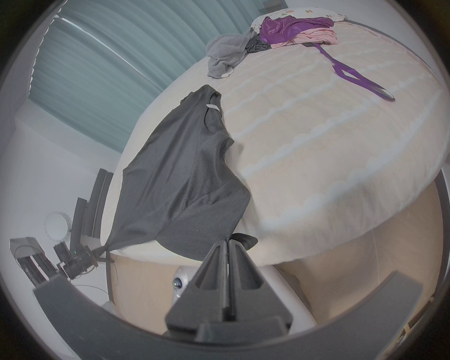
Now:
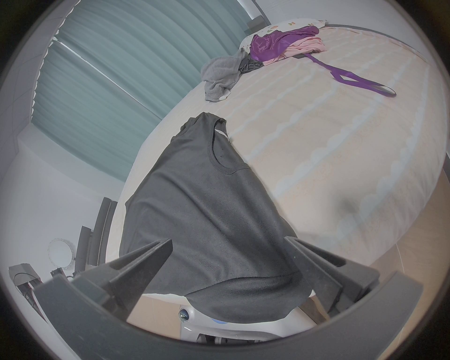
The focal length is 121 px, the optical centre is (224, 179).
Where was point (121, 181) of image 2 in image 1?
[118, 152]
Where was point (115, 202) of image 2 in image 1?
[111, 174]
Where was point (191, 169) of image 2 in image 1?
[186, 142]
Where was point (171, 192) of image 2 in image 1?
[166, 162]
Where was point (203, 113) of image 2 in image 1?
[204, 86]
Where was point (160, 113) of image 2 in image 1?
[162, 85]
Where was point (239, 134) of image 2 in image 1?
[234, 113]
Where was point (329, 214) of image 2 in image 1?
[299, 192]
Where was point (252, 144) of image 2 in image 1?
[243, 123]
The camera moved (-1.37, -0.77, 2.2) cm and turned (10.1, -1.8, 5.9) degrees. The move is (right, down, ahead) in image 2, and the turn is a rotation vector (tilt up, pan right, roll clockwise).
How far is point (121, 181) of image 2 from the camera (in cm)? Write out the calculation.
Match in image 1: (118, 152)
Lens distortion: too large to triangulate
Depth by eye ≈ 210.2 cm
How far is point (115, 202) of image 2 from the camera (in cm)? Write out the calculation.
Match in image 1: (111, 174)
Lens distortion: too large to triangulate
Depth by eye ≈ 174.0 cm
